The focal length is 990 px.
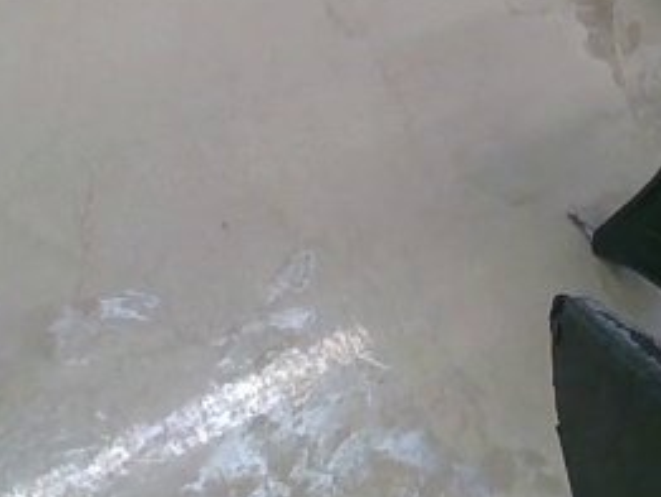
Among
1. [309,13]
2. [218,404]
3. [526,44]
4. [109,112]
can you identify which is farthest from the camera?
[526,44]

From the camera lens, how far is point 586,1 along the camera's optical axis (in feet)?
1.867

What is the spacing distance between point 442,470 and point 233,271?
0.123 m

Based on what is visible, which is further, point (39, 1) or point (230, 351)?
point (39, 1)

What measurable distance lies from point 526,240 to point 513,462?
0.109 meters

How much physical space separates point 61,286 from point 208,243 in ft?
0.215

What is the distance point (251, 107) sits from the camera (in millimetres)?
464

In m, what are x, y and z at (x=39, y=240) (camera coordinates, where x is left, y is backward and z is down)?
(0.120, -0.406, -0.004)

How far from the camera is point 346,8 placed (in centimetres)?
50.6

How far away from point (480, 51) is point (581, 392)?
0.415 metres

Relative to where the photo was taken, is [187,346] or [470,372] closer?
[187,346]

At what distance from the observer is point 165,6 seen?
1.536ft

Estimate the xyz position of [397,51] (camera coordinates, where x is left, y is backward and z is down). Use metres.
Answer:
(-0.035, -0.507, -0.103)

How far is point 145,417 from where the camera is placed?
39.5 centimetres

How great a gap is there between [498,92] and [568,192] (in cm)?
6.5

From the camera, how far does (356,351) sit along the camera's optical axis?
0.437m

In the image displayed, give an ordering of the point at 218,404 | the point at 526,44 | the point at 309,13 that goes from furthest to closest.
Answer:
the point at 526,44 > the point at 309,13 > the point at 218,404

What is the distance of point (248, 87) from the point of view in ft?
1.534

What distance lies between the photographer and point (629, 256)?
474 mm

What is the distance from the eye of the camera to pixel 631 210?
46.4 centimetres

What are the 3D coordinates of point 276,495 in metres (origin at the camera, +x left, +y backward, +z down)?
(0.022, -0.402, 0.097)

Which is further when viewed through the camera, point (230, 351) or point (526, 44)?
point (526, 44)

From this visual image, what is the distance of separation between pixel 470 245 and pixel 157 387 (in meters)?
0.167
